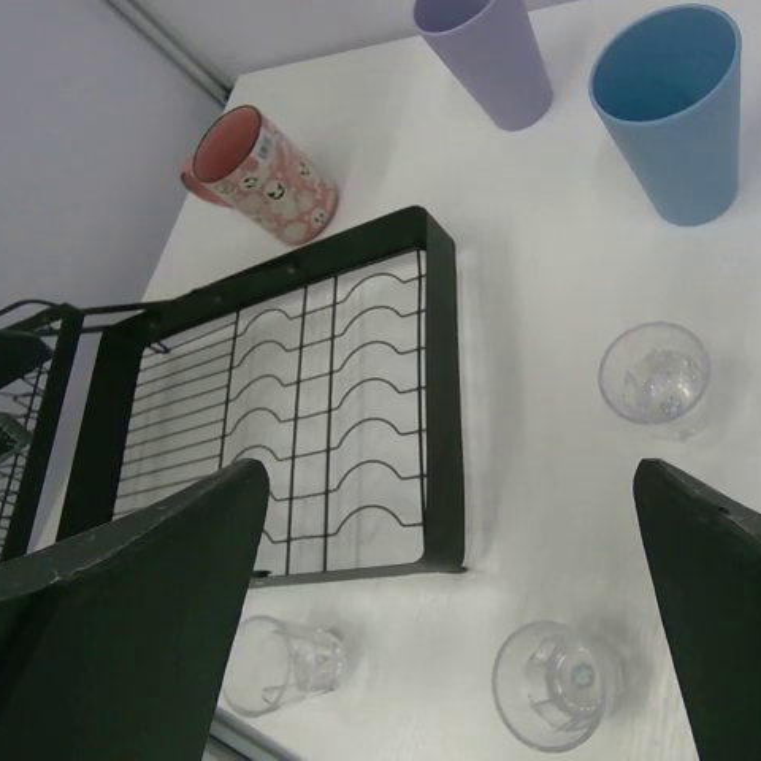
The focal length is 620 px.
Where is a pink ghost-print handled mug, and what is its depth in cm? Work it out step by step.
Pixel: (248, 162)
Opposite edges: (209, 128), (320, 229)
Size in the image = √((320 − 209)² + (229 − 128)²) = 150 px
True size ≈ 14.2 cm
Depth = focal length × true size ÷ size in the image = 620 × 14.2 ÷ 150 = 58.7 cm
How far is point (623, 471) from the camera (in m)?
0.419
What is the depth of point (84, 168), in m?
0.756
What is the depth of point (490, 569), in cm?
43.9
